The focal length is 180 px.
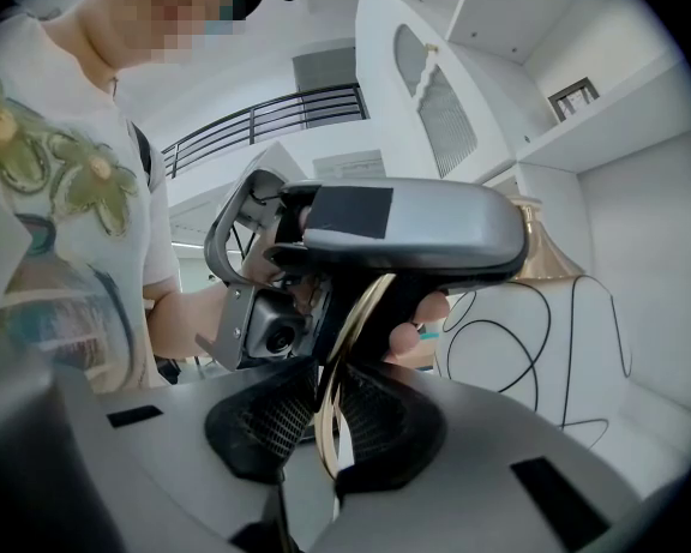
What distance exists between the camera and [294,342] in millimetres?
118

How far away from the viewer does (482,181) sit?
0.961 feet

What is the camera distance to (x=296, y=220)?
0.340 ft

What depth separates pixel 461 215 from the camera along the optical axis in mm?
61

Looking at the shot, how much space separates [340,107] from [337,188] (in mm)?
2865

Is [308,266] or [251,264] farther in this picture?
[251,264]

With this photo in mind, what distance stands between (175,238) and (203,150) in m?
2.091

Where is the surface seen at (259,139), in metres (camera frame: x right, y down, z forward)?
(-1.153, -1.865, 1.929)

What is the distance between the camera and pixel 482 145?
0.801 ft

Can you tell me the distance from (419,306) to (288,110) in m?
3.021

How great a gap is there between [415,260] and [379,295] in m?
0.028

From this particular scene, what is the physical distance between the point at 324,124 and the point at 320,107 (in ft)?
0.942

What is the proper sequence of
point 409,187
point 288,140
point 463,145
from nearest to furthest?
1. point 409,187
2. point 463,145
3. point 288,140

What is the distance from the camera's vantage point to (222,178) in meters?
1.848

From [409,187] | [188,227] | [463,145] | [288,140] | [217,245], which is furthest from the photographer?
[188,227]

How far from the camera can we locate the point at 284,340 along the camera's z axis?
0.113 meters

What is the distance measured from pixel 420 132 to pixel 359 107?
7.321 ft

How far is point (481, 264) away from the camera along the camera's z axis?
0.064 meters

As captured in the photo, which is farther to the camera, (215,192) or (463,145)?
(215,192)

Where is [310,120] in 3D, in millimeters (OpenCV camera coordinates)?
(-443, -2065, 1892)

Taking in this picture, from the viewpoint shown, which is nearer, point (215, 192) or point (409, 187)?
point (409, 187)

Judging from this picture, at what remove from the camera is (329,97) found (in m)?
1.832

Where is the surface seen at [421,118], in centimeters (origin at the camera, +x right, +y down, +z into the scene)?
(23.5, -46.4, 40.8)
